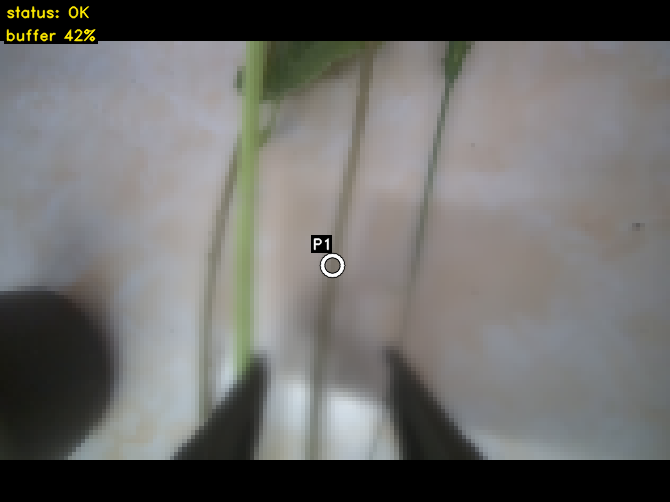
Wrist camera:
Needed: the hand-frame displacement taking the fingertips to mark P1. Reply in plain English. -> The fingertips need to go 0.001 meters to the right, 0.025 meters up and 0.038 meters forward.
